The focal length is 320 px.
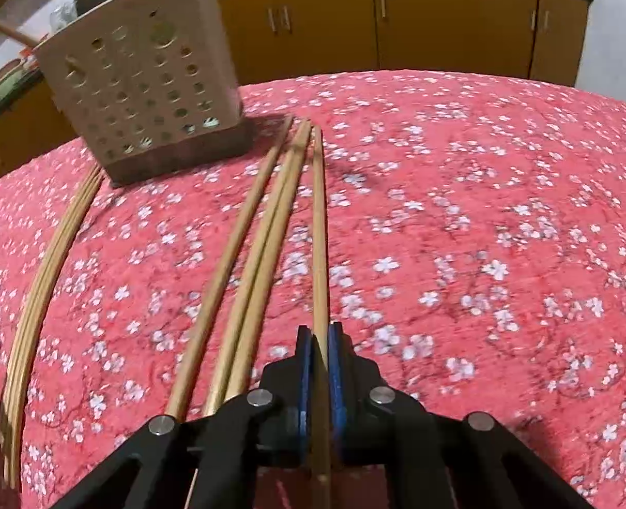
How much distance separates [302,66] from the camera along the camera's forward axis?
117.2cm

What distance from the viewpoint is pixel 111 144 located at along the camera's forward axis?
200 mm

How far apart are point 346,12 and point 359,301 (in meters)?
1.28

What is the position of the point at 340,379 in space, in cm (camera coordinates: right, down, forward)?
(0.7, 3.4, 8.3)

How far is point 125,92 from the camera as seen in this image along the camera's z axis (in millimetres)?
169

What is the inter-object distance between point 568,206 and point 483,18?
4.534 ft

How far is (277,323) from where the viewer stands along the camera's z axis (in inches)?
5.44

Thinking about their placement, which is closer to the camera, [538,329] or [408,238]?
[538,329]

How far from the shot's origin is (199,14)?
13.7 cm

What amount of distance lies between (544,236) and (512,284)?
1.73 inches

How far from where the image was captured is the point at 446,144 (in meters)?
0.20

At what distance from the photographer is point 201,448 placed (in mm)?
61

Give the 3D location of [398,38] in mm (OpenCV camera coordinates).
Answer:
(350, -895, 1068)

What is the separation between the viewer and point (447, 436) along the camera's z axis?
6.2cm

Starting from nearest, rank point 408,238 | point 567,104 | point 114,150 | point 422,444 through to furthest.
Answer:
point 422,444
point 408,238
point 114,150
point 567,104

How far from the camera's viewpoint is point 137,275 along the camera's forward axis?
6.55 inches

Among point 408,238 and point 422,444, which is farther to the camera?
point 408,238

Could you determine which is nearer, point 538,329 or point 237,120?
point 538,329

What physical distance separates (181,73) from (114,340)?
0.539 feet

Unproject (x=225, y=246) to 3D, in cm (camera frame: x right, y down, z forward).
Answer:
(-4.6, -0.4, 16.4)

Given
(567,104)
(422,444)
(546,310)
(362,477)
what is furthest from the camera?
(567,104)

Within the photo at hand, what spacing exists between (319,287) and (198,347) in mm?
62

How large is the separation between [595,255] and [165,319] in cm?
23.9
